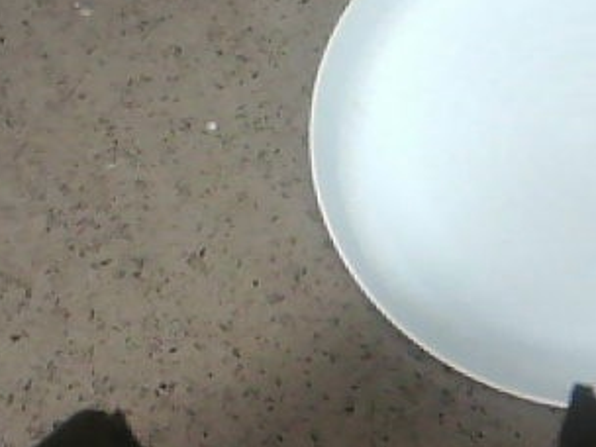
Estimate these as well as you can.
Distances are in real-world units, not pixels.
Input: How far is it from point column 59, row 144 over to point column 398, row 157?
Output: ~11.9 cm
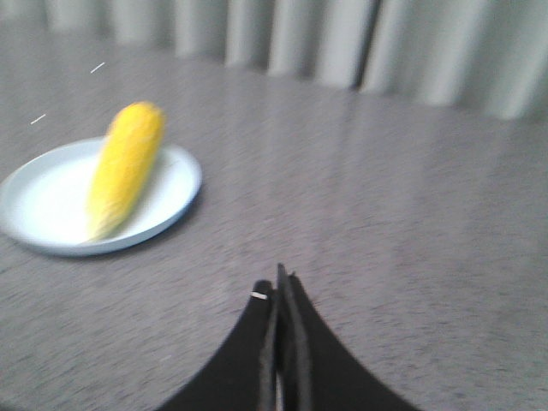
Input: How far is it from point column 287, row 122 over to point column 140, row 98?
Output: ~23.1 cm
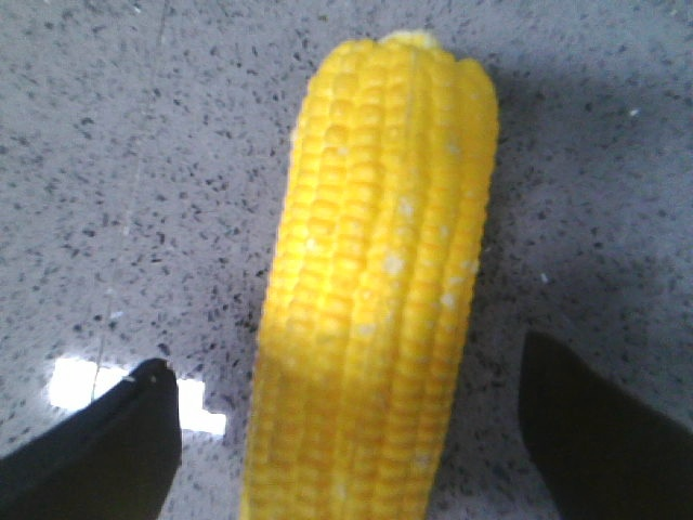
Input: How far is it from point column 677, row 217 over to point column 156, row 384?
Output: ~15.3 cm
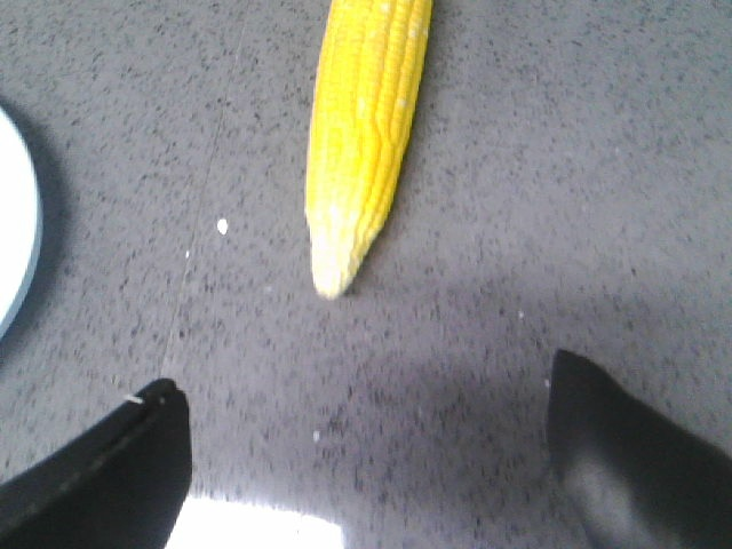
Input: How far is it from point column 436, row 262 over to point column 588, row 500?
Output: ~17.9 cm
